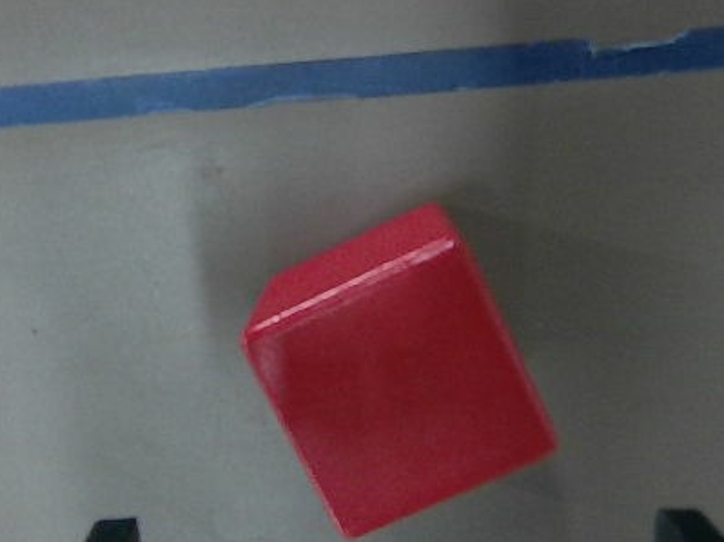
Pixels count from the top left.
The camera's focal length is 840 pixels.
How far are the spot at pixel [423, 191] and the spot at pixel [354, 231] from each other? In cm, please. 2.0 cm
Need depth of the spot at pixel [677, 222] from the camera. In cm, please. 21.0 cm
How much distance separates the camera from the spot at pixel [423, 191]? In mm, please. 208 mm
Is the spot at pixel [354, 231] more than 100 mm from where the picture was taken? Yes
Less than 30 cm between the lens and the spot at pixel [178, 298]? Yes
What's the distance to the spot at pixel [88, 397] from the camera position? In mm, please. 221 mm
